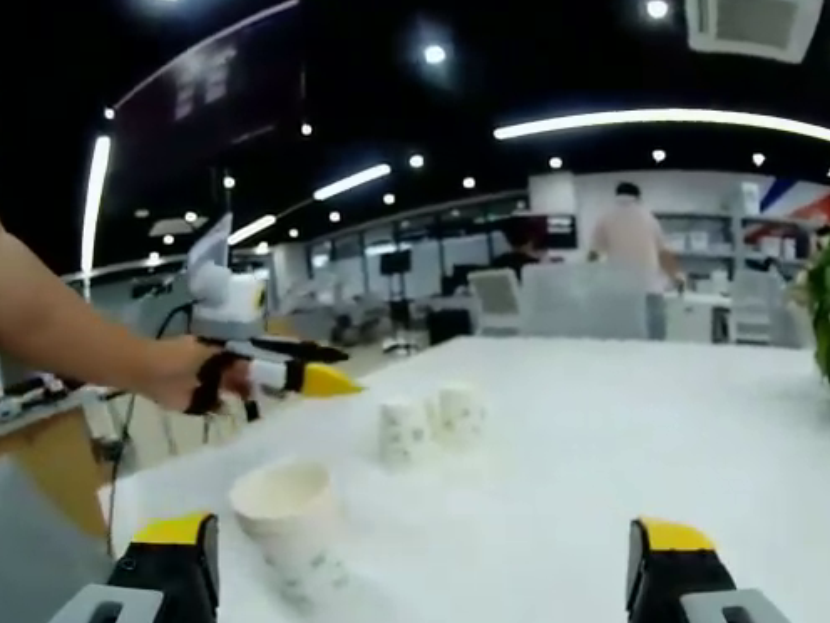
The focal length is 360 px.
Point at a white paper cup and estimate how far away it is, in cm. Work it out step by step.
Position in the image: (407, 442)
Edge pixels: (380, 435), (432, 435)
Span in the image = 432 - 380 = 52 px
Real span: about 6.2 cm
Depth = focal length * real span / span in the image = 360 * 6.2 / 52 = 42.9 cm
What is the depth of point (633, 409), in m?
0.496
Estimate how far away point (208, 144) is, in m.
0.493
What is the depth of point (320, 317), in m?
5.603
